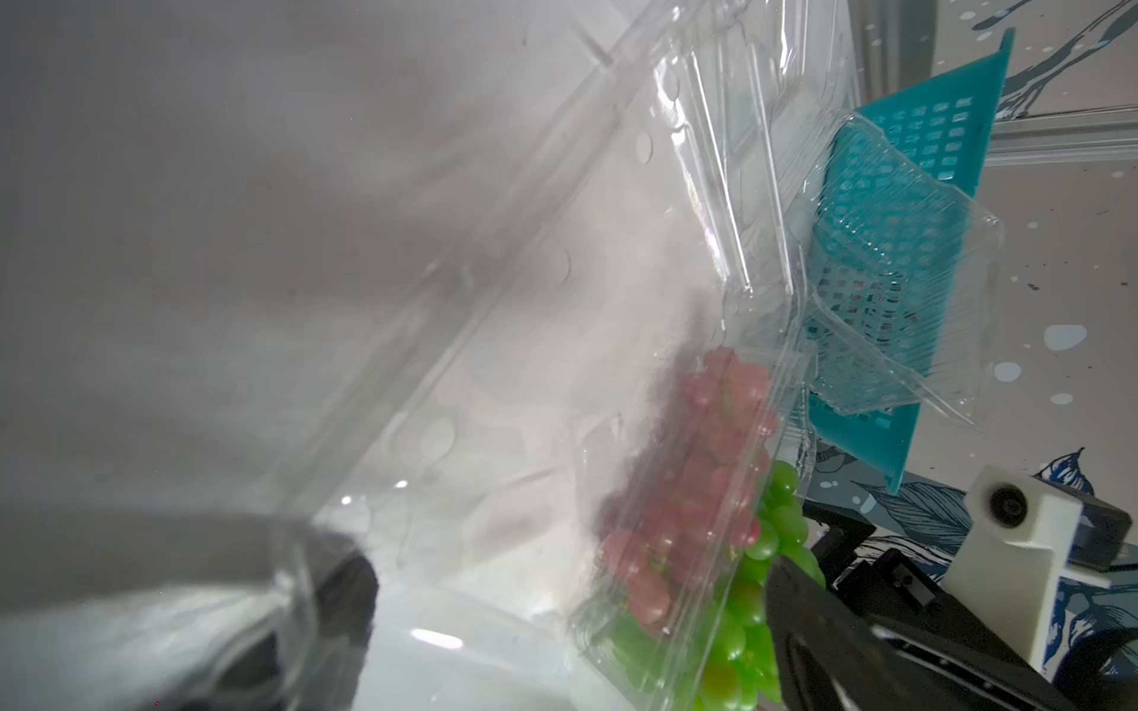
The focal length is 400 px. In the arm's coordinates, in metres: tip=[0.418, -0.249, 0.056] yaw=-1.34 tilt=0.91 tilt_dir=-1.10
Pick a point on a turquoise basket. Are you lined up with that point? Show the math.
Turquoise basket: at (875, 435)
Going straight down, the gripper lands at: (468, 508)
Gap right in the picture ≈ 0.334 m
Gap up in the picture ≈ -0.086 m (measured parallel to the ground, though from here the point appears above the landing spot)
Picture right, in the arm's axes = (cos(yaw), sin(yaw)) = (cos(-1.34), sin(-1.34)) = (0.229, -0.973)
Picture up, in the arm's axes = (-sin(yaw), cos(yaw)) = (0.973, 0.229)
Move = gap right · picture right + gap up · picture up = 0.334 · (0.229, -0.973) + (-0.086) · (0.973, 0.229) = (-0.007, -0.345) m
New position = tip + move = (0.418, -0.249) + (-0.007, -0.345) = (0.411, -0.594) m
Distance to move = √((-0.007)² + (-0.345)²) = 0.345 m
Lined up (within 0.02 m)? 0.345 ≥ 0.02, so no
